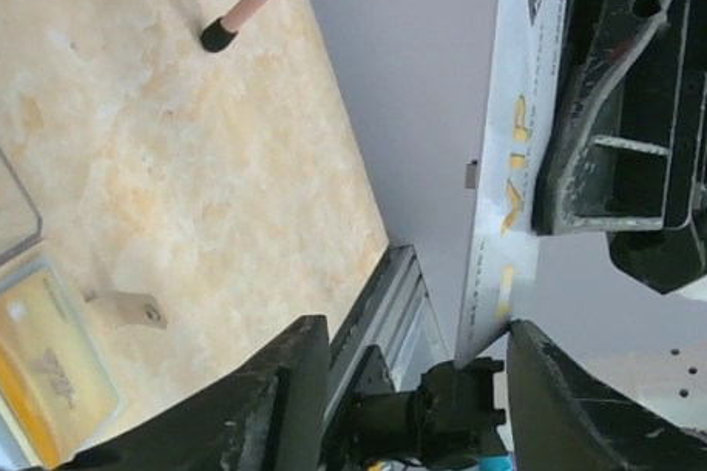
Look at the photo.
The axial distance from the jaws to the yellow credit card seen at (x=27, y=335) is 9.3 centimeters.
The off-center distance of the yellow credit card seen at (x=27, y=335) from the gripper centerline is 18.7 centimeters to the left.
